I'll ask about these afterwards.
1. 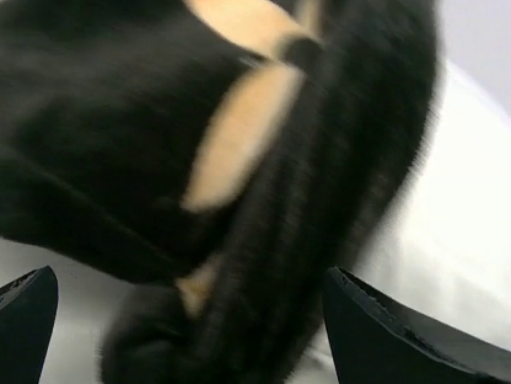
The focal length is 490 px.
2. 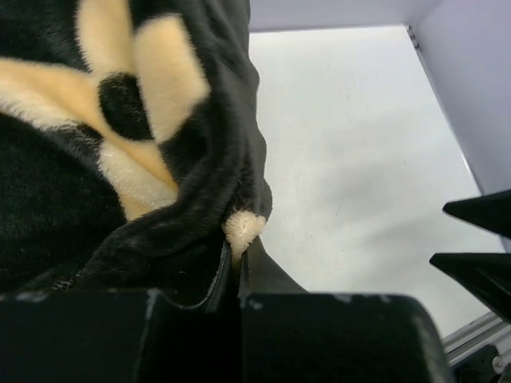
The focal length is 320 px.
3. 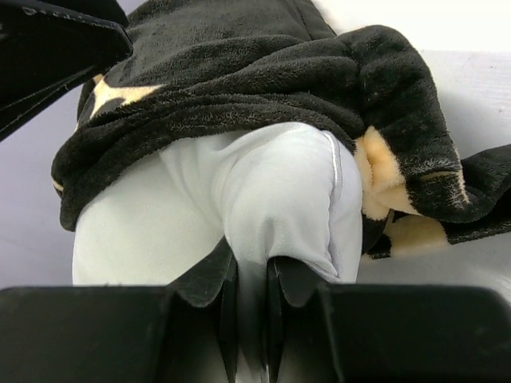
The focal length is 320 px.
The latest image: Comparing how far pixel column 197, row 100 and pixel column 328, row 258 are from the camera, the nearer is pixel column 328, row 258.
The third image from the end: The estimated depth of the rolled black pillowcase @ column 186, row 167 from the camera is 20 cm.
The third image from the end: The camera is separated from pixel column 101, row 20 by 20 cm.
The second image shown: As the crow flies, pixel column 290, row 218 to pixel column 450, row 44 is 61 cm.
